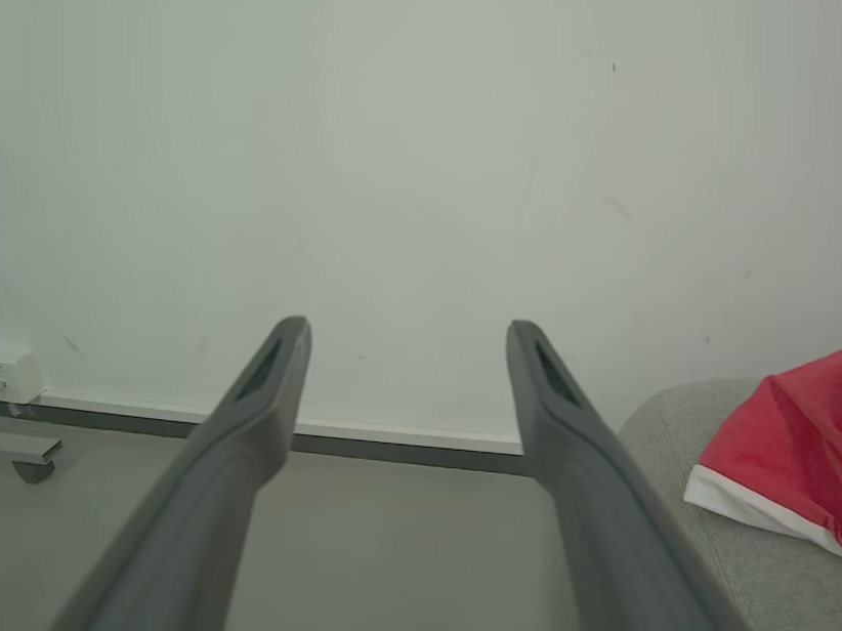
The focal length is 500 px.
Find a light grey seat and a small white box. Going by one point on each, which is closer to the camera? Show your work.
Light grey seat: at (800, 591), depth ≈ 25.2 cm
Small white box: at (12, 376), depth ≈ 89.8 cm
Comparison: 25.2 < 89.8
Closer: light grey seat
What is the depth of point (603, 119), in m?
0.578
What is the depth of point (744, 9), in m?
0.507
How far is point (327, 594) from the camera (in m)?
0.630
